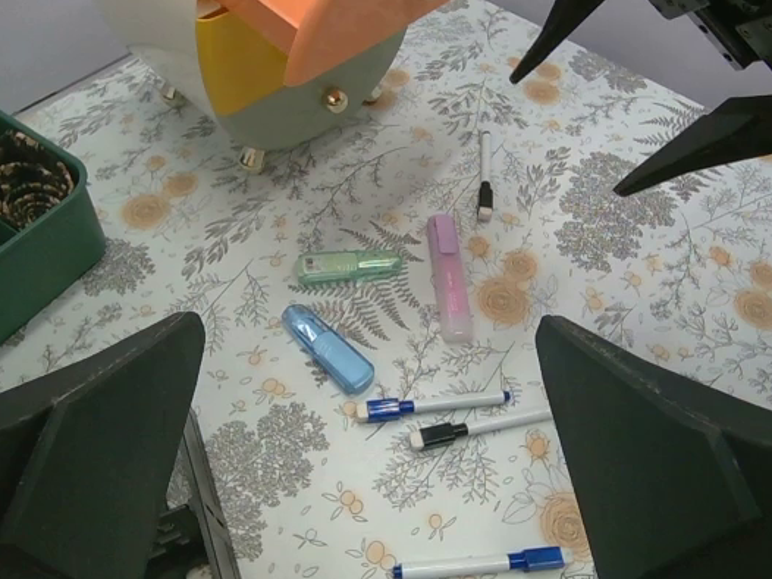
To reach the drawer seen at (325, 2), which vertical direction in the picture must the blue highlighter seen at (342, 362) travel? up
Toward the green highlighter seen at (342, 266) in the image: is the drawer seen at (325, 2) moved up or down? down
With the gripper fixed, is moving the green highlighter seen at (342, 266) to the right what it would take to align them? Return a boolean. True
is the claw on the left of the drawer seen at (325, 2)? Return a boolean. False
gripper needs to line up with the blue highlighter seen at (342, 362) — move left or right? left
